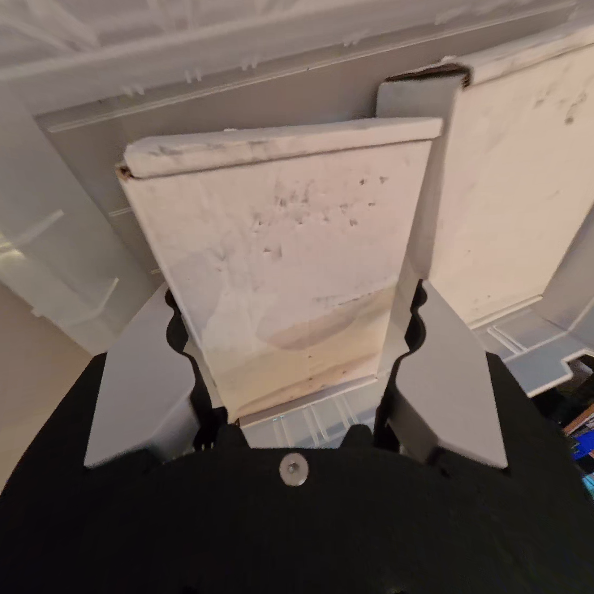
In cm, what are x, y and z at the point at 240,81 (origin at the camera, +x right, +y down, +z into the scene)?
(-2.4, -9.3, 10.8)

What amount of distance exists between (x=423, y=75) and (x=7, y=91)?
0.512ft

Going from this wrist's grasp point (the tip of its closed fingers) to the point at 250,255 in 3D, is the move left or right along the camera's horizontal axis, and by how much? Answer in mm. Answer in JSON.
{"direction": "left", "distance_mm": 18}

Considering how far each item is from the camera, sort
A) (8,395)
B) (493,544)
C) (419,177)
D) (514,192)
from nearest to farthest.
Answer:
(493,544)
(419,177)
(514,192)
(8,395)

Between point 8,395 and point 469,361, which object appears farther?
point 8,395

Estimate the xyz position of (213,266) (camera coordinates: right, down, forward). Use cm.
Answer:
(-3.1, -1.2, 9.4)

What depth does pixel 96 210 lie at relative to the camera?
0.12 meters

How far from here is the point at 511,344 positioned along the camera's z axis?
0.19 m

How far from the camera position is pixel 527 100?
0.311 ft

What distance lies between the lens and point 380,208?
3.98 inches

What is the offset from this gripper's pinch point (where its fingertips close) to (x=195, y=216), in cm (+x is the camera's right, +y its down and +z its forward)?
(-3.4, -1.2, -7.1)

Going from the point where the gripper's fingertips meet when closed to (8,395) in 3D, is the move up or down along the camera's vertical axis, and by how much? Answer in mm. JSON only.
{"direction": "down", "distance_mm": 78}

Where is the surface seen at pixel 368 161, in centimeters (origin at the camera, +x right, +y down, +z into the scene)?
(2.6, -4.8, 8.9)

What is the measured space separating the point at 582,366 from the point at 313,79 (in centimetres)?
299.7

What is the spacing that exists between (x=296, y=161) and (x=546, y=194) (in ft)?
0.45

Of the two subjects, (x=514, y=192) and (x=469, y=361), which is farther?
(x=514, y=192)

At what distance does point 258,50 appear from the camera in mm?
104

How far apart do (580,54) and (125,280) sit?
206 mm

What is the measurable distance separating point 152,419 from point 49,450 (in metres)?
0.02

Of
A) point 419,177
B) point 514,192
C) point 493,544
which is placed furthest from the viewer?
point 514,192

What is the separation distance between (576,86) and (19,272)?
0.21 m

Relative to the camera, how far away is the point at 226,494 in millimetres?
46

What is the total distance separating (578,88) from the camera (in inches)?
3.87

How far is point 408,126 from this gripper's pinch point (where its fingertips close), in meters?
0.09

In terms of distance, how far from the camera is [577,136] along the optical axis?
0.366 feet

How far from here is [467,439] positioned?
0.192ft

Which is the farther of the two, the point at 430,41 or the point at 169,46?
the point at 430,41
